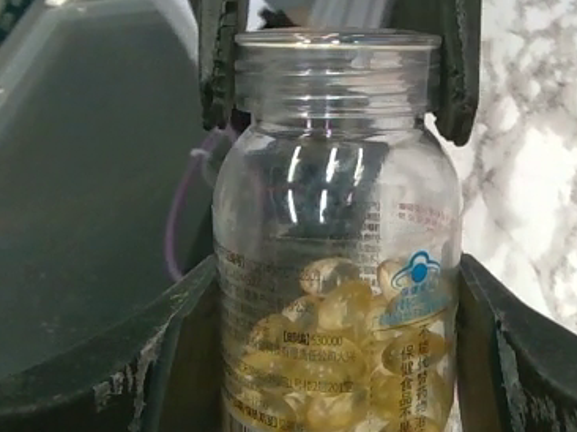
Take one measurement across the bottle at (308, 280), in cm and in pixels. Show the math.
Physical size: about 4.5 cm
Opposite edges: (220, 279), (456, 283)
Size in the image = sqrt((456 - 220)^2 + (283 - 279)^2) = 236 px
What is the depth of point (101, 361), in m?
0.085
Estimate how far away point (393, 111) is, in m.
0.107
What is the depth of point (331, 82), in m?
0.102
